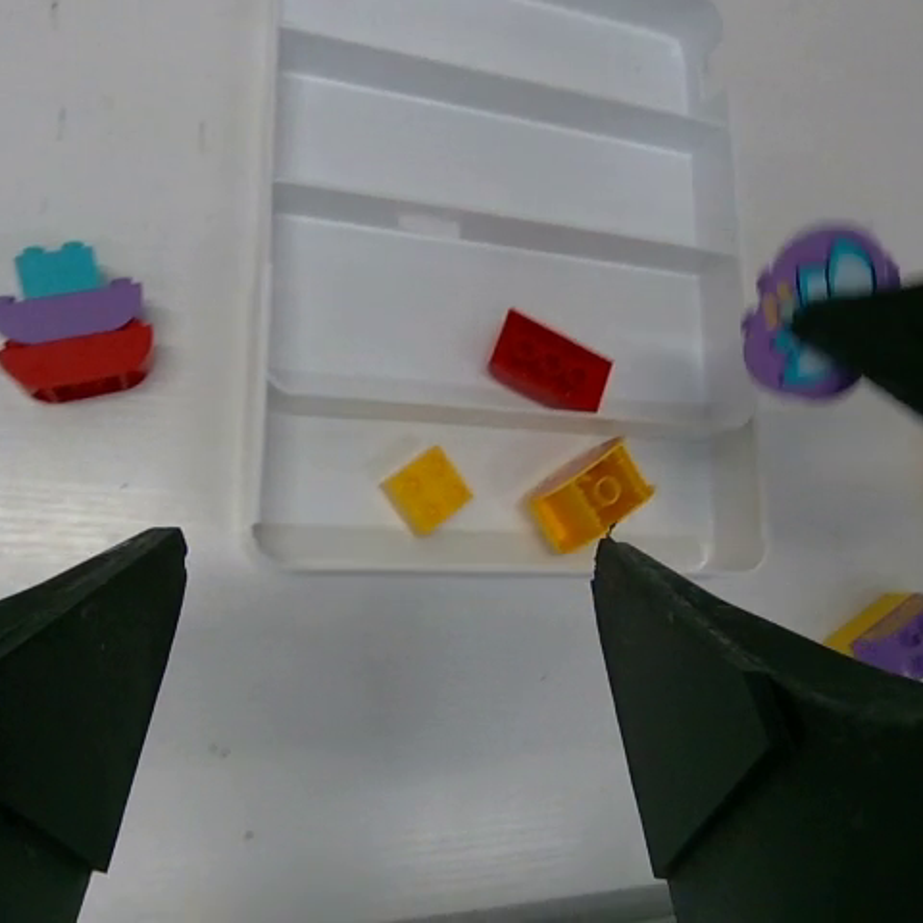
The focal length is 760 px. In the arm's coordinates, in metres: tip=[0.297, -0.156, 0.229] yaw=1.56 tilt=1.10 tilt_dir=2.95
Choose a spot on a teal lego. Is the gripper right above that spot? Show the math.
Teal lego: at (66, 270)
Where the gripper would land: (243, 585)
Error right in the image ≈ -0.084 m
Error up in the image ≈ 0.128 m
Image right, in the arm's axes = (cos(yaw), sin(yaw)) = (cos(1.56), sin(1.56)) = (0.011, 1.000)
Image up, in the arm's axes = (-sin(yaw), cos(yaw)) = (-1.000, 0.011)
Move = error right · image right + error up · image up = -0.084 · (0.011, 1.000) + 0.128 · (-1.000, 0.011) = (-0.129, -0.083) m
Goal = tip + move = (0.297, -0.156) + (-0.129, -0.083) = (0.168, -0.239) m
Length of the move = √((-0.129)² + (-0.083)²) = 0.153 m
Lined up (within 0.02 m)? 0.153 ≥ 0.02, so no
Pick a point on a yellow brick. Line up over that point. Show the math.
Yellow brick: at (425, 491)
Where the gripper would land: (243, 585)
Error right in the image ≈ 0.082 m
Error up in the image ≈ 0.046 m
Image right, in the arm's axes = (cos(yaw), sin(yaw)) = (cos(1.56), sin(1.56)) = (0.011, 1.000)
Image up, in the arm's axes = (-sin(yaw), cos(yaw)) = (-1.000, 0.011)
Move = error right · image right + error up · image up = 0.082 · (0.011, 1.000) + 0.046 · (-1.000, 0.011) = (-0.045, 0.083) m
Goal = tip + move = (0.297, -0.156) + (-0.045, 0.083) = (0.252, -0.073) m
Length of the move = √((-0.045)² + 0.083²) = 0.094 m
Lined up before the move (within 0.02 m)? 0.094 ≥ 0.02, so no
